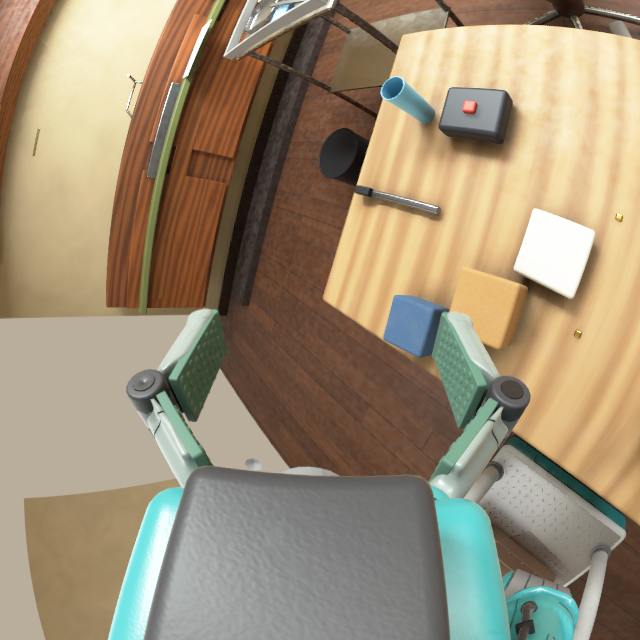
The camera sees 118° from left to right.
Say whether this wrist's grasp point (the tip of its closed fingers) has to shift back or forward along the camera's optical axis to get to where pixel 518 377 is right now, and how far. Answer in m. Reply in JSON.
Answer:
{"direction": "forward", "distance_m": 0.202}

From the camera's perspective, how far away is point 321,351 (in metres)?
1.864

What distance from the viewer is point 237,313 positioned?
275.2 cm

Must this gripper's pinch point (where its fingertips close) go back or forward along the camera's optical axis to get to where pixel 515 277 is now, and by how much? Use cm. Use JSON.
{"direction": "forward", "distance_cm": 20.4}

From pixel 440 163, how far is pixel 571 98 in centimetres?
23.2

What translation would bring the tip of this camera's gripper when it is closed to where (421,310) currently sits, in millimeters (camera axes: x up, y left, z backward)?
(18, -129, -257)

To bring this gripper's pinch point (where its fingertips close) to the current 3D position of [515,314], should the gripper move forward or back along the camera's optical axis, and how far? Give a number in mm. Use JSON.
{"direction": "forward", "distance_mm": 176}

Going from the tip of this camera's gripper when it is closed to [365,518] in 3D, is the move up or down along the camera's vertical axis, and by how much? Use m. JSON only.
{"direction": "down", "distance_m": 0.016}

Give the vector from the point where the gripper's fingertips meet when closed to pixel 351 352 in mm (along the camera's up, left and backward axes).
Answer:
(-170, -166, -1536)

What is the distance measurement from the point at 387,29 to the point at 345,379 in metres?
1.770

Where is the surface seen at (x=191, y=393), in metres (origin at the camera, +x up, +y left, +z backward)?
(-0.027, 0.047, -0.105)

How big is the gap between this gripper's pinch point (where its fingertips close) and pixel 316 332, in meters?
1.762

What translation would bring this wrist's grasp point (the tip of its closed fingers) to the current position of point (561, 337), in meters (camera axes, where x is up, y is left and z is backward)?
(-0.016, -0.285, -0.158)

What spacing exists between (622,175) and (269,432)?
2537 mm

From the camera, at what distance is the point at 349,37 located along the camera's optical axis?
1.053 m

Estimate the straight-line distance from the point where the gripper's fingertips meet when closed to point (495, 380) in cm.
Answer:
7.2

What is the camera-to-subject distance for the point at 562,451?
0.282 m

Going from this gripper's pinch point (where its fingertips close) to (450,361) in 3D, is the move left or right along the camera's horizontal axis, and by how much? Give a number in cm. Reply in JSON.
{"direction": "right", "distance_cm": 4.7}

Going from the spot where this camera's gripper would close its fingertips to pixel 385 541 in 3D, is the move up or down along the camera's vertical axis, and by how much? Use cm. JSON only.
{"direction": "down", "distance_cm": 1.8}

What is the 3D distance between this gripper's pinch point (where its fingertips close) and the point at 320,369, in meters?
1.763
